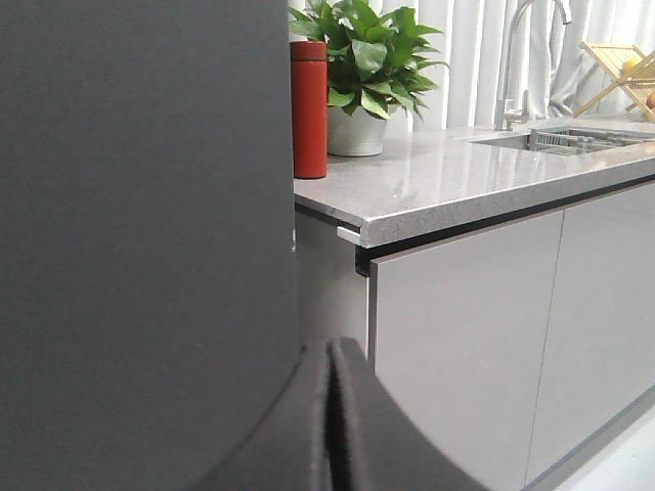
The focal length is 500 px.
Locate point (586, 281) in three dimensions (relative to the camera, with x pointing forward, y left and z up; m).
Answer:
(1.111, -0.562, -0.103)

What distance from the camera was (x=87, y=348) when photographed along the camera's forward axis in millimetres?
413

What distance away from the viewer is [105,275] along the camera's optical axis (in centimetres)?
40.7

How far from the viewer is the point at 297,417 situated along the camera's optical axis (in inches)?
3.14

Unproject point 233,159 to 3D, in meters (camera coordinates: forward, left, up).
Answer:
(0.459, 0.090, 0.070)

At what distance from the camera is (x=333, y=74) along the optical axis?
3.541 ft

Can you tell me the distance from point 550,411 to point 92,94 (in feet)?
3.858

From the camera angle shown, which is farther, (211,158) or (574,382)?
(574,382)

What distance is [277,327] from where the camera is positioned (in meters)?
0.537

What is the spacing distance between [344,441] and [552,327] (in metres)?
1.109

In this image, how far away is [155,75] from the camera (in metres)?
0.391

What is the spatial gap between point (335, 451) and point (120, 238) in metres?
0.361

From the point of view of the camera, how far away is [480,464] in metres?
1.050

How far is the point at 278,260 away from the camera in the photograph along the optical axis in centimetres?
52.1

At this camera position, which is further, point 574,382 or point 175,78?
point 574,382

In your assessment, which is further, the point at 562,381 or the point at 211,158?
the point at 562,381

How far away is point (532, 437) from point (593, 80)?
1.599 metres

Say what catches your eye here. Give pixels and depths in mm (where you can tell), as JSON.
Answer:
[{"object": "potted plant", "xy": [363, 72], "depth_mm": 1023}, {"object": "red bottle", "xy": [309, 107], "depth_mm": 889}, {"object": "stone counter", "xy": [461, 184]}, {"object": "sink", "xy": [558, 138]}]
